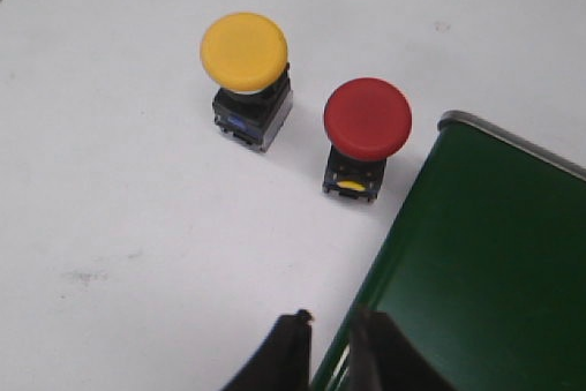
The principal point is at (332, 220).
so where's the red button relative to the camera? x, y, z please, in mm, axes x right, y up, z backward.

(16, 44, -244)

